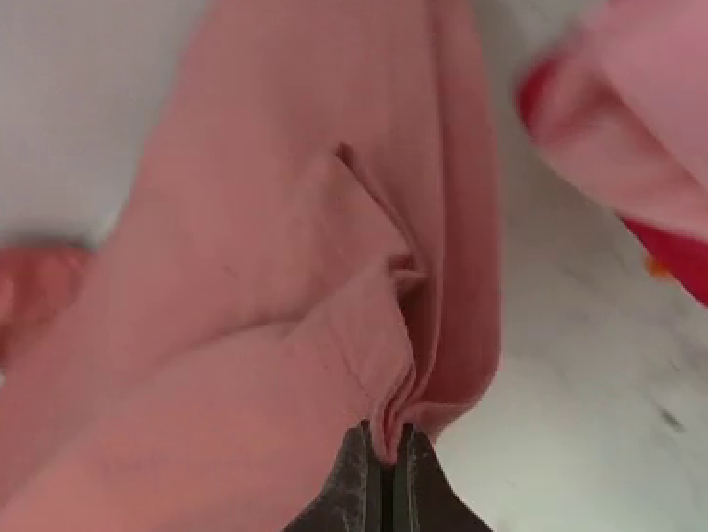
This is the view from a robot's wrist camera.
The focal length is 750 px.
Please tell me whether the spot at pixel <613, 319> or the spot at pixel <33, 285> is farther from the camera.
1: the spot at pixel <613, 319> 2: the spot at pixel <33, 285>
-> 2: the spot at pixel <33, 285>
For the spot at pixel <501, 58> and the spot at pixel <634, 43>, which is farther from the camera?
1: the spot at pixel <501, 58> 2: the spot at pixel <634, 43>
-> 1: the spot at pixel <501, 58>
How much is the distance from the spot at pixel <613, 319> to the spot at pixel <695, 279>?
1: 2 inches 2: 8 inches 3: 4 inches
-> 1: 2 inches
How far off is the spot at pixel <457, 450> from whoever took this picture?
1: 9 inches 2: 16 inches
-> 2: 16 inches
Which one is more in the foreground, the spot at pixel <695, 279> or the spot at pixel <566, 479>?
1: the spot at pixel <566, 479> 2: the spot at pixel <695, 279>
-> 2: the spot at pixel <695, 279>
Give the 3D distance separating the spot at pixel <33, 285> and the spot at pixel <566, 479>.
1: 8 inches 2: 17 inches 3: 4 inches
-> 2: 17 inches
